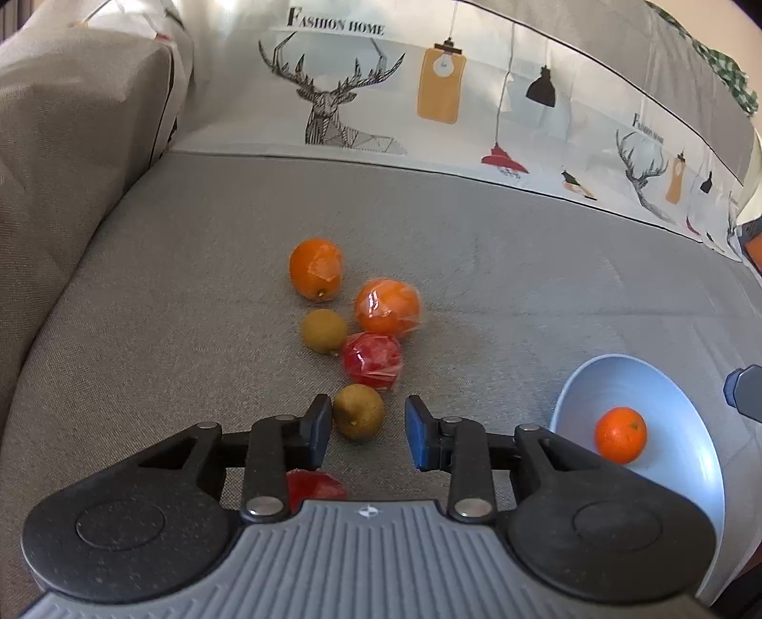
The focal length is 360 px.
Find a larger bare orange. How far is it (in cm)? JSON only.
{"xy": [316, 268], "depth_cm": 21.0}
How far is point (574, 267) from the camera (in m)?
0.32
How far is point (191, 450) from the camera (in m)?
0.08
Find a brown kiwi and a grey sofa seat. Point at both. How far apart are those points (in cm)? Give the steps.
Brown kiwi: pixel (357, 412), depth ≈ 16.4 cm
Grey sofa seat: pixel (166, 285), depth ≈ 20.5 cm
Offset in the image plane ≈ 14.3 cm
Depth offset = 20.5 - 16.4 = 4.1 cm
Distance = √(offset in the image plane² + depth offset²) = √(14.3² + 4.1²) = 14.9 cm
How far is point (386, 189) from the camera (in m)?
0.34
